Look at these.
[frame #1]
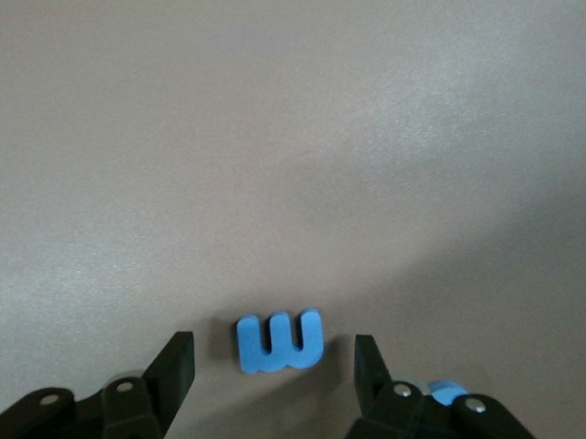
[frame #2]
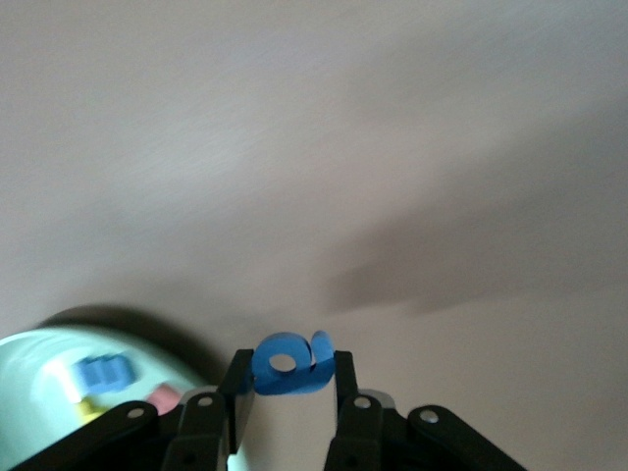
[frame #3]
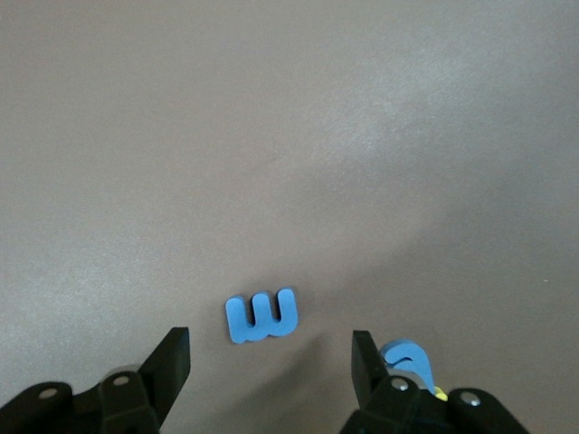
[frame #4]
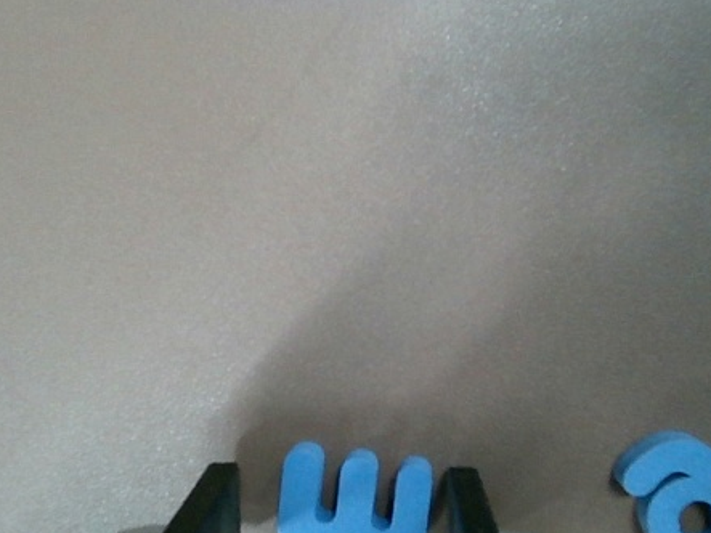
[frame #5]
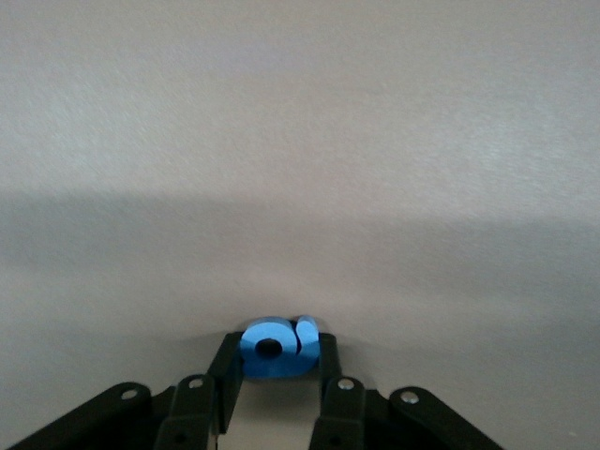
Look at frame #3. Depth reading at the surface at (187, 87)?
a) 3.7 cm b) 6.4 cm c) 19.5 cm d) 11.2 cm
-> c
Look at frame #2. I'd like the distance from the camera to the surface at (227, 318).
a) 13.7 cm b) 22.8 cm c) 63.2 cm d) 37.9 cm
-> b
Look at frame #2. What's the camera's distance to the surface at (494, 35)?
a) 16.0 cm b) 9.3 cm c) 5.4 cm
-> a
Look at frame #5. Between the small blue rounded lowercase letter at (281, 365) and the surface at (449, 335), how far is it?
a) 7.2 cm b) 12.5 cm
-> a
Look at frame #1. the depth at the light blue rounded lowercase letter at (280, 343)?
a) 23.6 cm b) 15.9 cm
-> b
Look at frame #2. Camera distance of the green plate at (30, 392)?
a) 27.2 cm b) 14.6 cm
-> a
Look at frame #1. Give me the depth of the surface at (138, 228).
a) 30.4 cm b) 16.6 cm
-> b
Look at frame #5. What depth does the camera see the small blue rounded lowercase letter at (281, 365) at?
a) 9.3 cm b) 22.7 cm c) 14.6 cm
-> c
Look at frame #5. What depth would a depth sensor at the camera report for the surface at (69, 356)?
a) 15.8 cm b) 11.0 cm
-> a
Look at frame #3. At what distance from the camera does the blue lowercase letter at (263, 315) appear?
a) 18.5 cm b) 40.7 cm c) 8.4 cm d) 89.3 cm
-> a
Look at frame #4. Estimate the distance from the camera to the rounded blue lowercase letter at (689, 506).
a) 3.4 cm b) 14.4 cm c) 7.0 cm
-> b
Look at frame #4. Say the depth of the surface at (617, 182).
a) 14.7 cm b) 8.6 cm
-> a
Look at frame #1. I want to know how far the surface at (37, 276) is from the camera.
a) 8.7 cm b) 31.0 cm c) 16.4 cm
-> c
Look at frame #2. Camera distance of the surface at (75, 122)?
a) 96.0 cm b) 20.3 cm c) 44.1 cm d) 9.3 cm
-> b
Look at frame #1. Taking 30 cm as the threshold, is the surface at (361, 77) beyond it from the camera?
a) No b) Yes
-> a
